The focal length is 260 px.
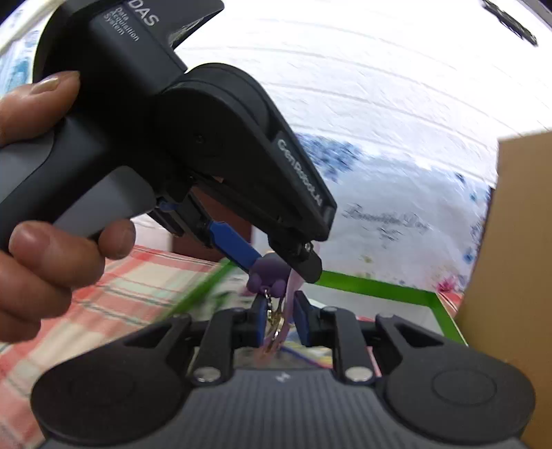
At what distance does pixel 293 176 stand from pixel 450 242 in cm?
49.1

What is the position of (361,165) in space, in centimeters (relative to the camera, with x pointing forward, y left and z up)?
(41.7, -13.7, 13.0)

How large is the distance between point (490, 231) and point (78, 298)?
0.51 meters

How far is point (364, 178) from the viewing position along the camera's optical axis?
42.2 centimetres

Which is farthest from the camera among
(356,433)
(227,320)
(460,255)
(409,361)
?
(460,255)

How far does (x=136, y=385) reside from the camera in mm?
46

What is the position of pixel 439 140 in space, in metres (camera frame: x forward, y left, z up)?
(0.412, -0.312, 0.199)

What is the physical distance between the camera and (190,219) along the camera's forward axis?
0.478ft

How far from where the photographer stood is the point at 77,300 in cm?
25.6

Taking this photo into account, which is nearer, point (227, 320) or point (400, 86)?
point (227, 320)

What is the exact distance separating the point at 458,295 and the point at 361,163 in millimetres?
346

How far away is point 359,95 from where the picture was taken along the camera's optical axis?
0.40 metres

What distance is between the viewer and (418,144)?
16.50 inches

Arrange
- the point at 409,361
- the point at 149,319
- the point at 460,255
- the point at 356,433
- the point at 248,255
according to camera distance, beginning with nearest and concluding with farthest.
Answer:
the point at 356,433 → the point at 409,361 → the point at 248,255 → the point at 149,319 → the point at 460,255

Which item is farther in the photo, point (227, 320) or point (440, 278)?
point (440, 278)

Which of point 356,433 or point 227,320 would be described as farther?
point 227,320

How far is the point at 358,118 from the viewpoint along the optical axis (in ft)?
1.36

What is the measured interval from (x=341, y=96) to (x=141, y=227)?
1.575ft

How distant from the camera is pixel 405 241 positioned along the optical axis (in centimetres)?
44.5

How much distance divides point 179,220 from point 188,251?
1.181 feet

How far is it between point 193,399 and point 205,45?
1.827 ft

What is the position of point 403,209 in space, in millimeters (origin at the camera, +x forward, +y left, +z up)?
(431, -222, 56)

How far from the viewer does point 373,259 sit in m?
0.46
